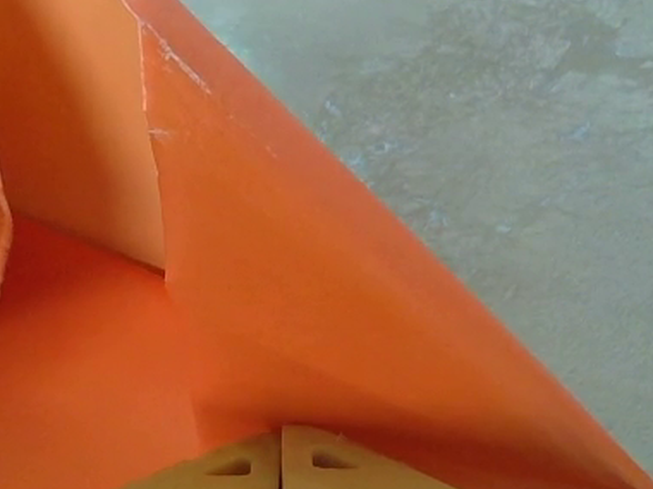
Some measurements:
Comparing point 430,76 with point 305,278, the nearer to the camera is point 305,278.
Point 360,361 lies at roughly eight centimetres from the camera.
The depth of point 241,181 is seven centimetres.
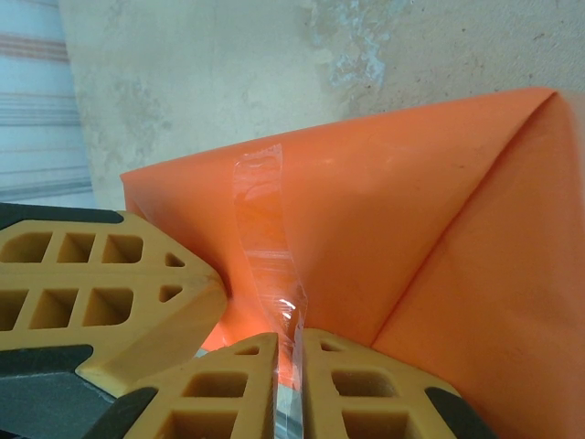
Comparing point 427,298 with point 280,265, the nearer to the camera is point 427,298.
Point 385,163 lies at roughly six centimetres from the camera.
The depth of point 359,261 is seven centimetres.
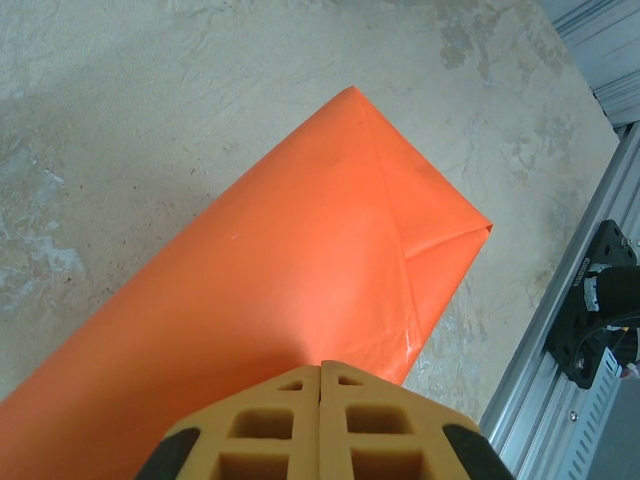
Comparing point 597,94 with point 529,256, the nearer to the camera is point 529,256.
Point 157,131 lies at roughly twenty-three centimetres from the camera.
The depth of point 554,236 is forty-one centimetres.
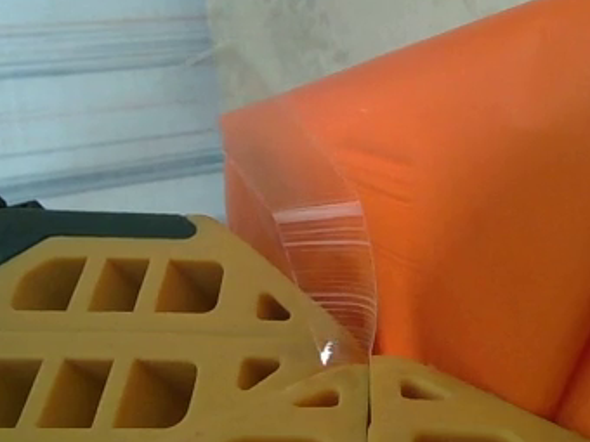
Comparing point 517,94 with point 113,182, the nearer to the camera is point 517,94.
Point 203,149 lies at roughly seventy-three centimetres from the camera.
The depth of point 85,286 is twelve centimetres.
